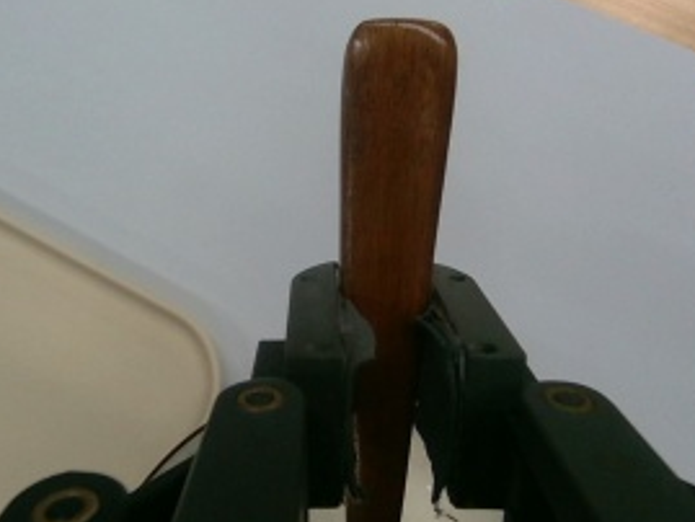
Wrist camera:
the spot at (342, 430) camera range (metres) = 0.075
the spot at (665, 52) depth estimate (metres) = 0.280
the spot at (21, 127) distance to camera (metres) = 0.268
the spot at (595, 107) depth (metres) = 0.273
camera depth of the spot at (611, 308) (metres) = 0.247
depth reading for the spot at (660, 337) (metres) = 0.244
